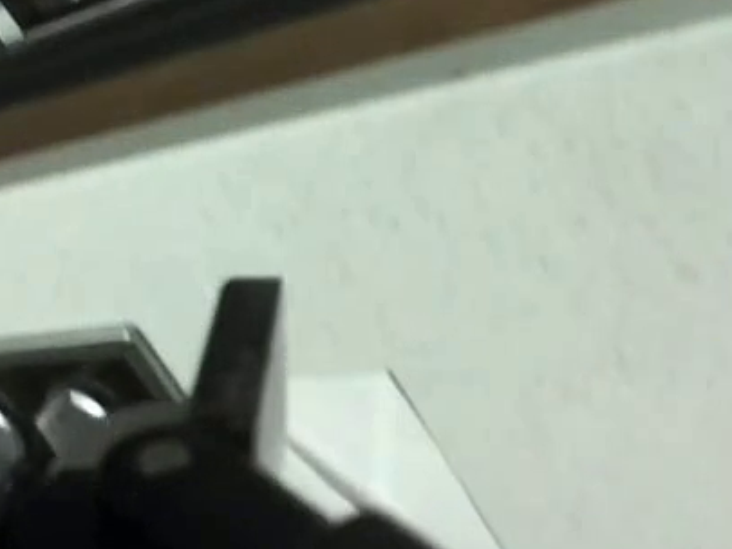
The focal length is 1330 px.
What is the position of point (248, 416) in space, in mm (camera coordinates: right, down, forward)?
(-11, 13, 128)

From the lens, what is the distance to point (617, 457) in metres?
0.44

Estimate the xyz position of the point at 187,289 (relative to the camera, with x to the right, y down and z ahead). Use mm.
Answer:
(-66, 5, 496)

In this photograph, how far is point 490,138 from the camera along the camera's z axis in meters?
0.38

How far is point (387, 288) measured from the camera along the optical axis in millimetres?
439

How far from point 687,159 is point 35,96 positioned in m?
0.44

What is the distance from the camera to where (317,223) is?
435 mm

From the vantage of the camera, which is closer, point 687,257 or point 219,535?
point 219,535

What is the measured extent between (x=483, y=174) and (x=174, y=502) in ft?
0.93

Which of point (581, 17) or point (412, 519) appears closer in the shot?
point (581, 17)

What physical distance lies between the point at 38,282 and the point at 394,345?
0.17 meters

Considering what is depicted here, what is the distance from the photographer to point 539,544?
489 mm

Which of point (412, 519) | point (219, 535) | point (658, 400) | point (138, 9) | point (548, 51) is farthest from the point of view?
point (138, 9)

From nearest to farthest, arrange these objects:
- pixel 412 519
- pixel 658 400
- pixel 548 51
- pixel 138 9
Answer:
pixel 548 51 → pixel 658 400 → pixel 412 519 → pixel 138 9

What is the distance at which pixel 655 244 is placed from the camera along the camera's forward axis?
371 mm

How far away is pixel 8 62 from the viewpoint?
0.72 m

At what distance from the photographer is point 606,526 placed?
46.4 cm

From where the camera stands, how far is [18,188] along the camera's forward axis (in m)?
0.51

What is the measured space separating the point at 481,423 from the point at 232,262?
0.340ft

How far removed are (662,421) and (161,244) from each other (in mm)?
189

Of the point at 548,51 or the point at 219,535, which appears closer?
the point at 219,535

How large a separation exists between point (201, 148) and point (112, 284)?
9.9 centimetres

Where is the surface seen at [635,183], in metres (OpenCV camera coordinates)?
(0.074, -0.025, 0.361)
